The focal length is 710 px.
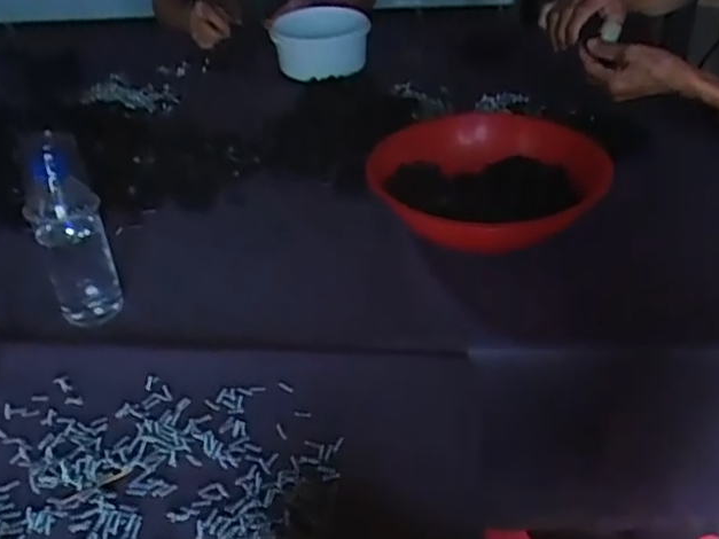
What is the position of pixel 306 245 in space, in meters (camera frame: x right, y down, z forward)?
(-0.059, -0.026, 0.796)

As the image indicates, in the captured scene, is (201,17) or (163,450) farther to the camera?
(201,17)

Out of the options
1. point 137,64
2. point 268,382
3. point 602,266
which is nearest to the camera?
point 268,382

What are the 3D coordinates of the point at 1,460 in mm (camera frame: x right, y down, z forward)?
(-272, 145, 549)

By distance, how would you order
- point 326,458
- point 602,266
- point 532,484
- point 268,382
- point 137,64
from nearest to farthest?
point 326,458 < point 268,382 < point 532,484 < point 602,266 < point 137,64

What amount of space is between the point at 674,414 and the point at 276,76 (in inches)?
31.75

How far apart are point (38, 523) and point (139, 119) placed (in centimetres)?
69.5

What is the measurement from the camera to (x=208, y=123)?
1.041m

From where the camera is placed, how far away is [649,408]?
0.646 metres

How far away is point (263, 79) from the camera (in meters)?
1.147

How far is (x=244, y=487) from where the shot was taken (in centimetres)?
51.9

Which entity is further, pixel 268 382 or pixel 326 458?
pixel 268 382

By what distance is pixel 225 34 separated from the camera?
1.271 metres

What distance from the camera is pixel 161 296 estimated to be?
2.691ft

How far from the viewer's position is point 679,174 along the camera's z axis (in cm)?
80.6

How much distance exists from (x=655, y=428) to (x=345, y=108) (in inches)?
25.48

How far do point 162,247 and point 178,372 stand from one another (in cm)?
25.4

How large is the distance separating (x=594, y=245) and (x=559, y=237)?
0.054 m

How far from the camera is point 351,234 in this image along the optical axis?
2.611ft

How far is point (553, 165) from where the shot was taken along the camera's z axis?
817 mm

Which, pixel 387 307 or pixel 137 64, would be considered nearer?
pixel 387 307

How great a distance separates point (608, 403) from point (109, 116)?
0.794 metres

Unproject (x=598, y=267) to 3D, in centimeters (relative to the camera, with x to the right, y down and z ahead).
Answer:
(26.1, -0.2, 77.5)
